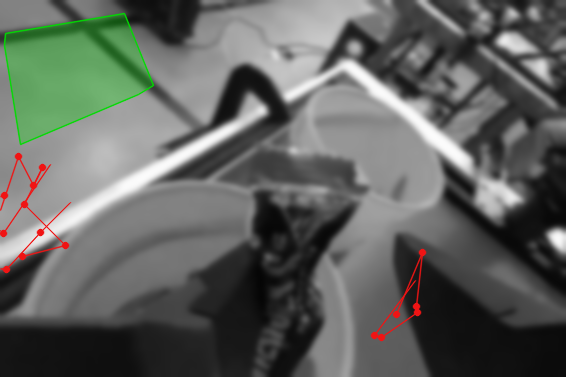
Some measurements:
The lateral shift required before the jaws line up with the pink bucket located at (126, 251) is 11 centimetres to the left.
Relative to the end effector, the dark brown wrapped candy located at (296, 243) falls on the left.
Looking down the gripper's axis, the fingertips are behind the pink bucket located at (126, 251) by 7 centimetres.
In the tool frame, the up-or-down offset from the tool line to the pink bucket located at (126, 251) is 4 centimetres down.
